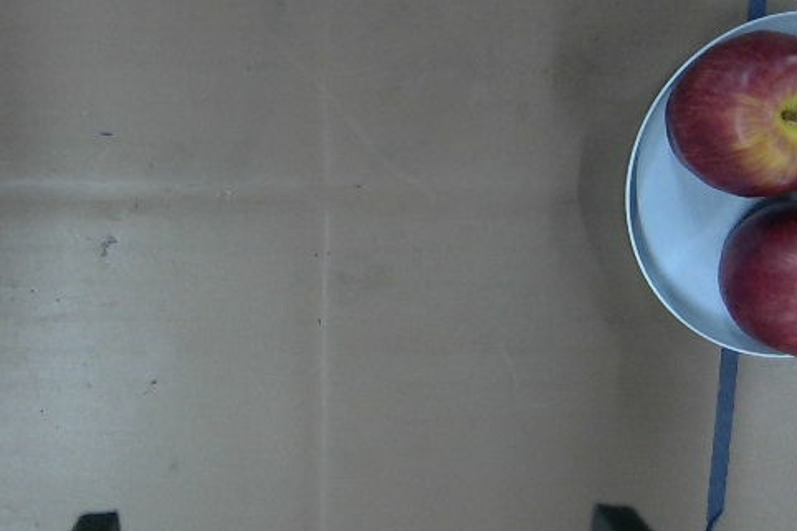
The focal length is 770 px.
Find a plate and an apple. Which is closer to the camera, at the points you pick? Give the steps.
Plate: at (682, 217), depth: about 41.5 cm
Apple: at (744, 101), depth: about 34.5 cm
Compare the depths: 34.5 < 41.5
Answer: apple
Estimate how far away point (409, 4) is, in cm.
40.7
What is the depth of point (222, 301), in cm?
43.2
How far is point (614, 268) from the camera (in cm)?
42.8
